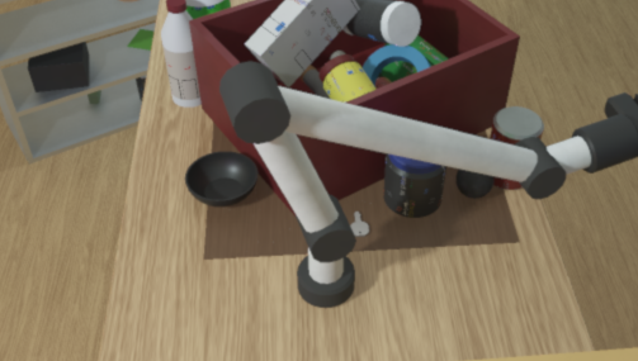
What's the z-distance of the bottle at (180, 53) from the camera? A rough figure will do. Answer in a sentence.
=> Along the camera's viewing axis, the bottle at (180, 53) is 1.2 m out.
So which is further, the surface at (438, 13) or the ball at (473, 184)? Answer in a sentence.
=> Of the pair the surface at (438, 13) and the ball at (473, 184), the one farther out is the surface at (438, 13).
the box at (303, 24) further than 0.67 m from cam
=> Yes.
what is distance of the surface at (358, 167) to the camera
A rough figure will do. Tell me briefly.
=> The surface at (358, 167) sits 1.1 m from the camera.
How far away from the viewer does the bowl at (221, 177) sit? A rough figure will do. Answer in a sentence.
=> The distance between the lens and the bowl at (221, 177) is 1.2 m.
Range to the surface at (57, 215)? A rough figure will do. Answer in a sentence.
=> The picture puts the surface at (57, 215) at a depth of 2.2 m.
